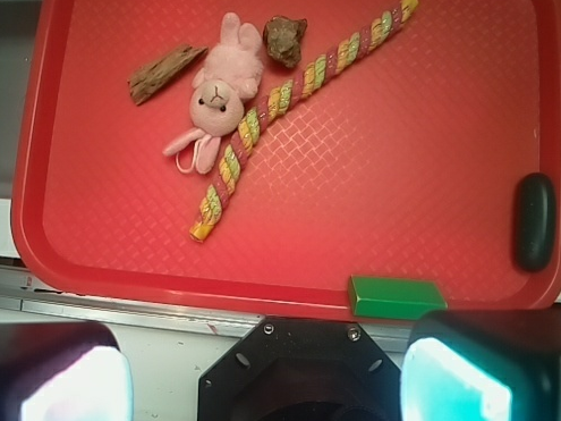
Could you estimate how far pixel (537, 243) is from the camera?
[A] 94.6 centimetres
[B] 26.7 centimetres
[C] 62.1 centimetres
[D] 40.7 centimetres

B

Could you estimate how far pixel (330, 291) is from the camera?
[A] 27.5 centimetres
[B] 14.7 centimetres

A

Could you estimate how far pixel (238, 293) is from the camera?
[A] 26.6 centimetres
[B] 17.0 centimetres

A

Could you estimate how far pixel (364, 316) is from the camera?
[A] 25.4 centimetres
[B] 5.6 centimetres
[C] 11.9 centimetres

A

Could you estimate how far pixel (359, 101) is from the camera?
[A] 28.5 centimetres
[B] 15.1 centimetres
[C] 8.0 centimetres

A

